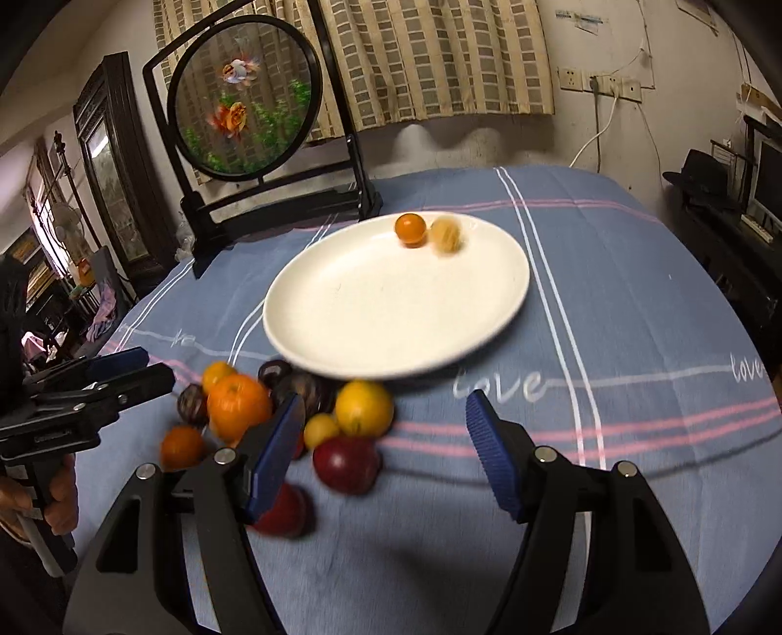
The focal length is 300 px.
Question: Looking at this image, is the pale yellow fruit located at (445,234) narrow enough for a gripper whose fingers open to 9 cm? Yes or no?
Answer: yes

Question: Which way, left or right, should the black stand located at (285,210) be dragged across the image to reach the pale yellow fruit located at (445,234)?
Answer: right

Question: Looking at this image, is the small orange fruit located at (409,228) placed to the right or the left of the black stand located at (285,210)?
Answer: right

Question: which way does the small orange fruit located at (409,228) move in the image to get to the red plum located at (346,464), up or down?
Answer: down

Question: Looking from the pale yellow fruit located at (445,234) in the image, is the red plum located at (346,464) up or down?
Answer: down

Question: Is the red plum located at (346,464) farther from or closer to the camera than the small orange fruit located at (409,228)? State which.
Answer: closer

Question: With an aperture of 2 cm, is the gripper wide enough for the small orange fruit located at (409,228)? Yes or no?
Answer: no

